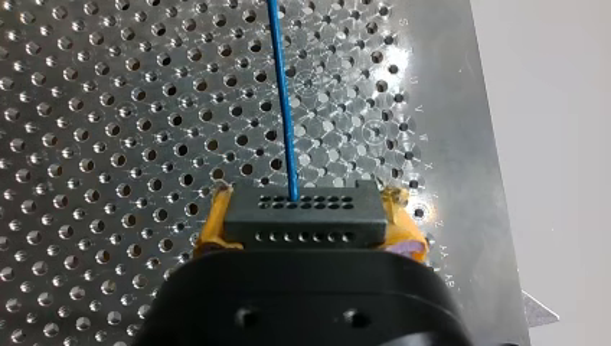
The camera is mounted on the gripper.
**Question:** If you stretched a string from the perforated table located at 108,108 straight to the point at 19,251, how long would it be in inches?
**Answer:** Straight line: 4.2 in.

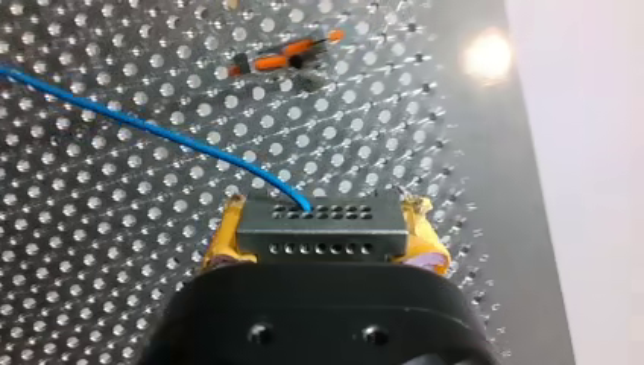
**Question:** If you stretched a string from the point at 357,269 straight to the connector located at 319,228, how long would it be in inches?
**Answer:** Straight line: 1.1 in.

